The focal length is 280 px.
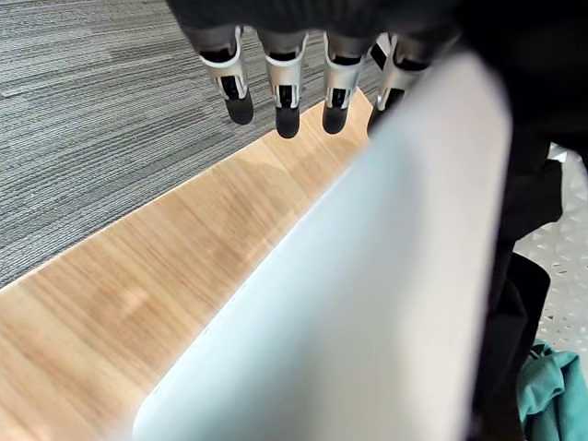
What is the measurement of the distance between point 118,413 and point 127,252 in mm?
80

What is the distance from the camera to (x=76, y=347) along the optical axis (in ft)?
0.44

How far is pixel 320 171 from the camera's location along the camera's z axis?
0.26m

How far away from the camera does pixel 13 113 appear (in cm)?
52.6

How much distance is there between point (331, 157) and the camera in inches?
10.64

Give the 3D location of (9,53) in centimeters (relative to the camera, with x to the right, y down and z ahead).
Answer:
(-56.6, -33.3, 56.9)

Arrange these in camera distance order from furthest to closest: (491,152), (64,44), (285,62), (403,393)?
(64,44), (285,62), (491,152), (403,393)

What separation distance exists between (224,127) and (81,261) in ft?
2.26

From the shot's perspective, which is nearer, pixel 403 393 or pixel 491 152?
pixel 403 393

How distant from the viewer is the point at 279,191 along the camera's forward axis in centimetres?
23.3

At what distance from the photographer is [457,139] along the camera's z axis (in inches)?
2.52

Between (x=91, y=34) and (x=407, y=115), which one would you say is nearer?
(x=407, y=115)

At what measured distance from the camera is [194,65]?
81.4 cm

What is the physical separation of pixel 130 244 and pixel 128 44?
798 mm

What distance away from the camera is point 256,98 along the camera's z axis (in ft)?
2.91

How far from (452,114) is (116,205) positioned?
615mm

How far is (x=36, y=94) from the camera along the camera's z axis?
1.845ft

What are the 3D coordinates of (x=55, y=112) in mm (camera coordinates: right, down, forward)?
(-467, -212, 567)

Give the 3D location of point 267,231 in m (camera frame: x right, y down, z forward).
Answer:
(-0.021, 0.008, 0.218)

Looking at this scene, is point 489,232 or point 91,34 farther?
point 91,34

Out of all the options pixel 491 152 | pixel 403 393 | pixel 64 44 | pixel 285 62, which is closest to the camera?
pixel 403 393

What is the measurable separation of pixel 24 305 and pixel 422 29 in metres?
0.19

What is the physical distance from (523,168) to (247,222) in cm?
16.4
